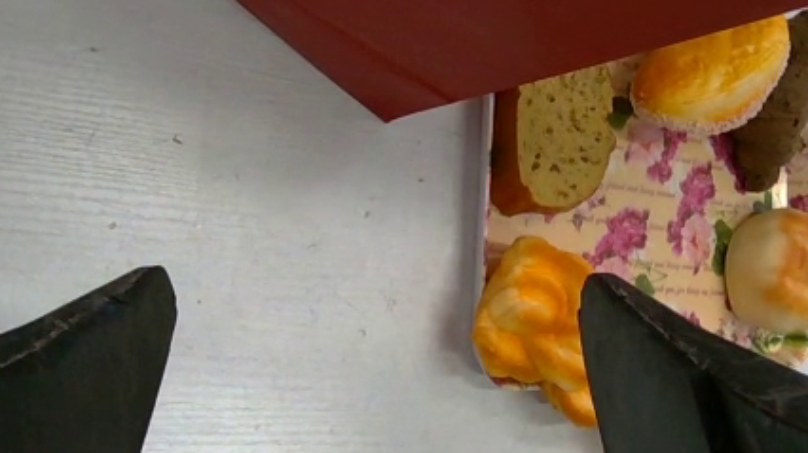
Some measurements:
the twisted loaf at pixel <537, 330> distance along gripper axis ... 9.9 centimetres
sideways alignment to the pink floral tray at pixel <642, 239> ... 15.0 centimetres right
gripper lateral delta to the round bun at pixel <780, 270> ... 24.2 centimetres right
the twisted loaf at pixel <537, 330> lateral offset ... 7.1 centimetres right
the rough brown croissant at pixel <784, 103> from gripper fingertips ... 39.0 centimetres
